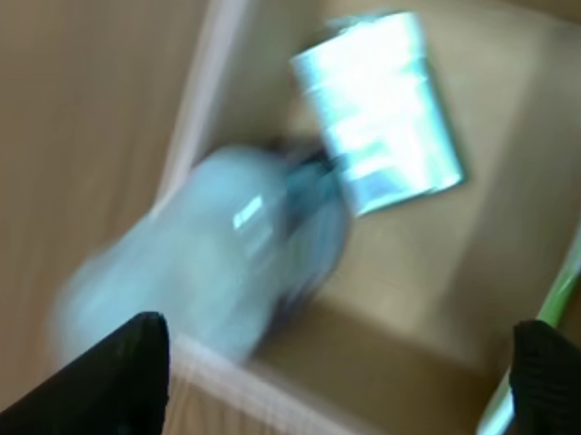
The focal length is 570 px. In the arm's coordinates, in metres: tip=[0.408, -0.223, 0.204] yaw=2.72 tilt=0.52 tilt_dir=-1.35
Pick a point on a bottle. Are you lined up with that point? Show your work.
Bottle: pixel (227, 256)
Going straight down, the gripper lands at: (474, 187)
Error right in the image ≈ -0.070 m
Error up in the image ≈ -0.013 m
Image right, in the arm's axes = (cos(yaw), sin(yaw)) = (cos(2.72), sin(2.72)) = (-0.912, 0.409)
Image up, in the arm's axes = (-sin(yaw), cos(yaw)) = (-0.409, -0.912)
Move = error right × image right + error up × image up = -0.070 × (-0.912, 0.409) + (-0.013) × (-0.409, -0.912) = (0.069, -0.017) m
New position = tip + move = (0.408, -0.223) + (0.069, -0.017) = (0.477, -0.240) m
Length of the move = √(0.069² + (-0.017)²) = 0.071 m
Lined up (within 0.02 m)? 0.071 ≥ 0.02, so no
